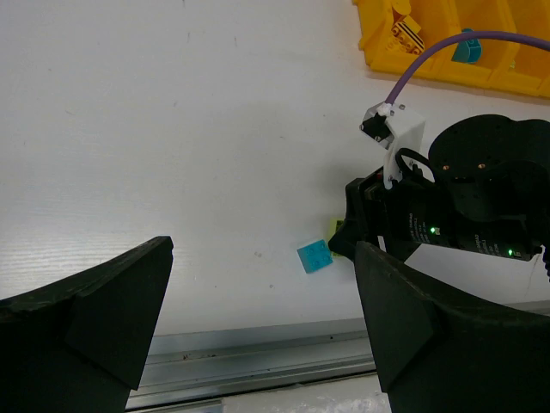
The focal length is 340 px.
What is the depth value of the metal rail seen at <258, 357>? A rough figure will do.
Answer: 38 cm
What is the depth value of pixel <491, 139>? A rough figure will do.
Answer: 22 cm
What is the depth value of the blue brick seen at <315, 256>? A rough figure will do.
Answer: 41 cm
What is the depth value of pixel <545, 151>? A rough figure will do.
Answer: 20 cm
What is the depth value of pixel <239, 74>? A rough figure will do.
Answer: 45 cm
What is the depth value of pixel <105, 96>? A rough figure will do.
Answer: 39 cm
